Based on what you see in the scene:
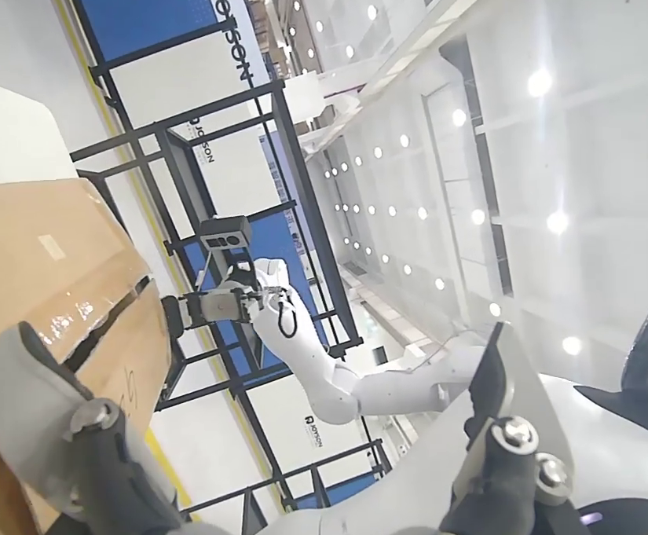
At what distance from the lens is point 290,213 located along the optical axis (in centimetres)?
338.1

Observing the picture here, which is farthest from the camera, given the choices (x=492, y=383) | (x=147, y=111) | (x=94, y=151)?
(x=147, y=111)

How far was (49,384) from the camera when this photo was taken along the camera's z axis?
7.6cm

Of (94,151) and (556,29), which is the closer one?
(94,151)

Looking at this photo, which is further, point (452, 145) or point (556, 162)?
point (452, 145)

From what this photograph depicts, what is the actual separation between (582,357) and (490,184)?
2550mm

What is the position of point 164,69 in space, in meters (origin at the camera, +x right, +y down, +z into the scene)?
(-1.187, -1.472, 2.873)

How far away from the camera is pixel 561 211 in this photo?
4.512 meters

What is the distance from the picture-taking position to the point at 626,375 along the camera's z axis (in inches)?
20.19

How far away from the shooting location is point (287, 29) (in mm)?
6242

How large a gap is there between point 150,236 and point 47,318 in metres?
3.018

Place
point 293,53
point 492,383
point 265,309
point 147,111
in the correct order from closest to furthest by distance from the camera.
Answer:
point 492,383 < point 265,309 < point 147,111 < point 293,53

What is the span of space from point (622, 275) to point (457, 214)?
2243 mm

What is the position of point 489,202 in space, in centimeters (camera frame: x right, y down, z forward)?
(229.6, -89.7, 537.7)

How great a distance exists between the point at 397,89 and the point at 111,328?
6227mm

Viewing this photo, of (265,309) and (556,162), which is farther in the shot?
(556,162)

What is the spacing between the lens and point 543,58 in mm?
4086

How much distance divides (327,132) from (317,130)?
201 millimetres

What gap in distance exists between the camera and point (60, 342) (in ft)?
0.743

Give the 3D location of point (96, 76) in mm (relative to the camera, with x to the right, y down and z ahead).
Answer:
(-1682, -1414, 2802)

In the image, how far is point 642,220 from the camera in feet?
12.548

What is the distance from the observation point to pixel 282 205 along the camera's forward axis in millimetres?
3165
